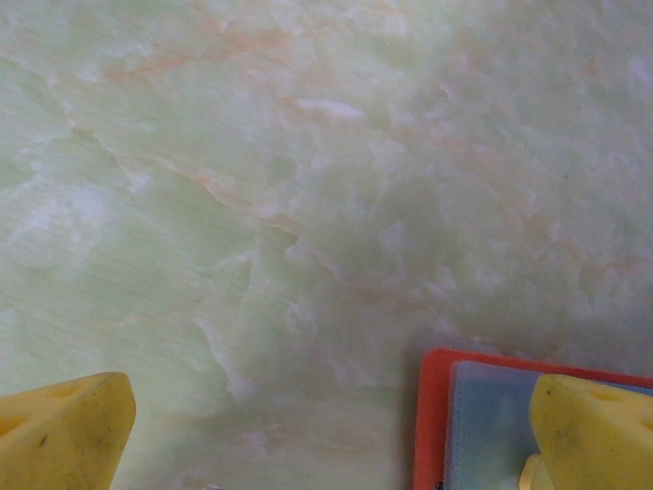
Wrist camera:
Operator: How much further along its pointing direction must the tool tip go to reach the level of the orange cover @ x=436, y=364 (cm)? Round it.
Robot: 5 centimetres
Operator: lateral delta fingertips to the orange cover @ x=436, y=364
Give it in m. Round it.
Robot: right 0.04 metres
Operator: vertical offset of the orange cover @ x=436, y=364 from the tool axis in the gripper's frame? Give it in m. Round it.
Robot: down 0.05 metres
